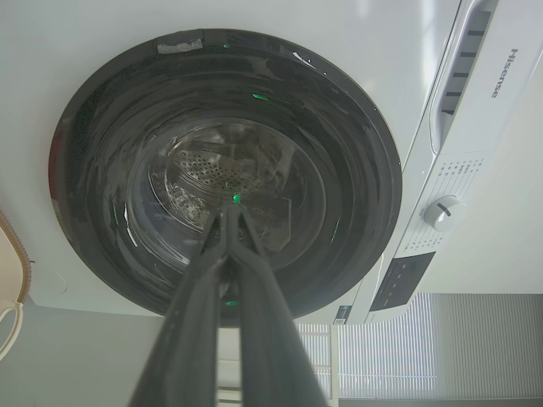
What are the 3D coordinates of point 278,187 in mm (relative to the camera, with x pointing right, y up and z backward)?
(10, 25, -454)

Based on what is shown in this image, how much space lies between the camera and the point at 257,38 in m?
0.284

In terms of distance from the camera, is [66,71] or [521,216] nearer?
[66,71]

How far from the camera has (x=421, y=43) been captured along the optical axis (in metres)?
0.319

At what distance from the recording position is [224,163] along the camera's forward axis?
0.436 metres

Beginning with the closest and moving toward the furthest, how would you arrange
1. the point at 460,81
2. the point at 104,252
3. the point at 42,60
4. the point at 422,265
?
the point at 42,60 → the point at 460,81 → the point at 104,252 → the point at 422,265

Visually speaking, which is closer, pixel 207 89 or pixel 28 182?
pixel 207 89

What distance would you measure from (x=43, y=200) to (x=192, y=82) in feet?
1.071

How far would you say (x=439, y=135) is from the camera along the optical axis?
15.64 inches

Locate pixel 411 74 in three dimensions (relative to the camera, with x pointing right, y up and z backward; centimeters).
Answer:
(16.4, 15.2, -34.0)

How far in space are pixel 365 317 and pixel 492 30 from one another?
0.543 m

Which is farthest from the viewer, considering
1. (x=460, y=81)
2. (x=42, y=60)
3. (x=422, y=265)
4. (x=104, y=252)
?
(x=422, y=265)

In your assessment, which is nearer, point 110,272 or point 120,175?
point 120,175

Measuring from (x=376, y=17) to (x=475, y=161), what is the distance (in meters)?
0.266

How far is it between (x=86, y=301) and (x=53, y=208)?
24.3cm

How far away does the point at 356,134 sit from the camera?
342mm

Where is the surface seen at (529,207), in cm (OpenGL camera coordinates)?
(52.9, -0.8, -61.5)

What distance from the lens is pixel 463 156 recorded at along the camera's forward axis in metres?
0.421

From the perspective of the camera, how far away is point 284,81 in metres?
0.304

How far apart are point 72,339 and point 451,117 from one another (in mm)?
978

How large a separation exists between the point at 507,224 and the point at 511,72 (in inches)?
15.64

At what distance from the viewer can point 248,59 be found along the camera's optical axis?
0.947 ft

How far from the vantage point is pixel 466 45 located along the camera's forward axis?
33.4cm
